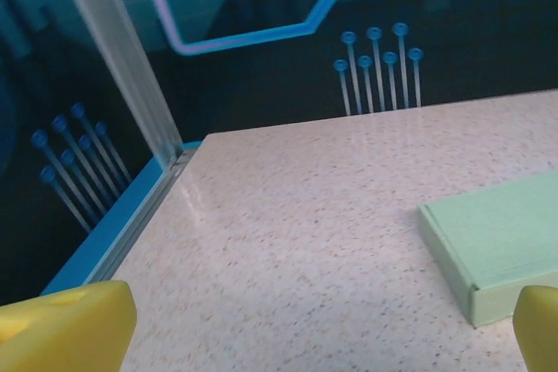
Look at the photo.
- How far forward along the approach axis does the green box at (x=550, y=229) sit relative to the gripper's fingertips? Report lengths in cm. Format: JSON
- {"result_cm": 18.2}
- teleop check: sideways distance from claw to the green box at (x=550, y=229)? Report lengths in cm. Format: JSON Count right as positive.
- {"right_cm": 17.9}
